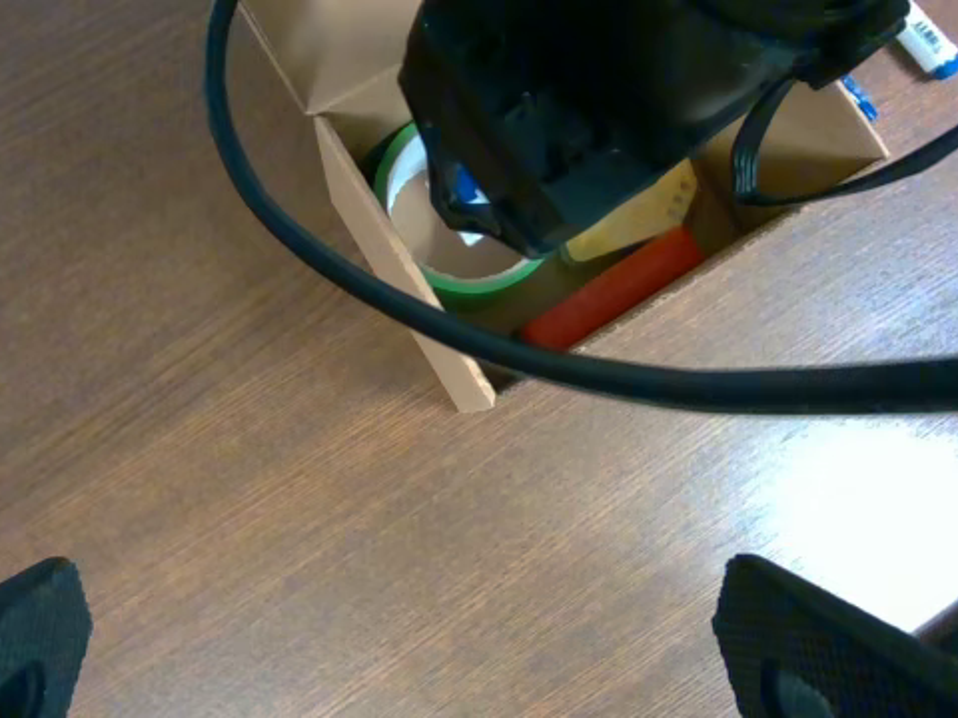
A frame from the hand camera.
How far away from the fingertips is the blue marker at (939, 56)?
about 439 mm
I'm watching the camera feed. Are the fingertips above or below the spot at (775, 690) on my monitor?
above
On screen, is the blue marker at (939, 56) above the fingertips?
yes
